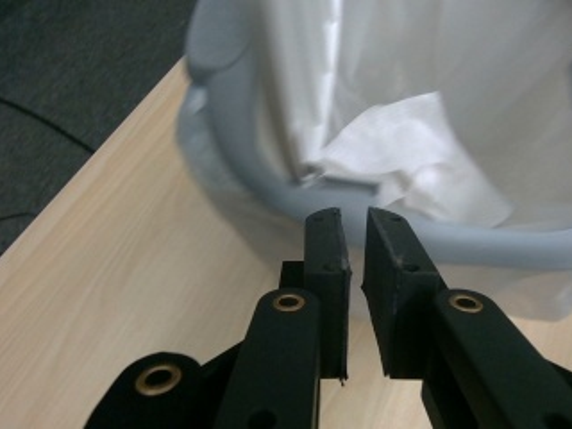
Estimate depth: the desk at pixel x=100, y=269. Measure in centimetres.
38.8

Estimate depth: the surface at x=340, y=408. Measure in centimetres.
33.1

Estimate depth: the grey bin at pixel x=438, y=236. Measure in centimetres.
12.5

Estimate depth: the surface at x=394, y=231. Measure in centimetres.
9.2

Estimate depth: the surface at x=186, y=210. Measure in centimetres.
41.0

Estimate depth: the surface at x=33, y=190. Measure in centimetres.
119.7

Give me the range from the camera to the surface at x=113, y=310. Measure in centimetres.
37.2

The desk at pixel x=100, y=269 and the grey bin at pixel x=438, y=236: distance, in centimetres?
35.0

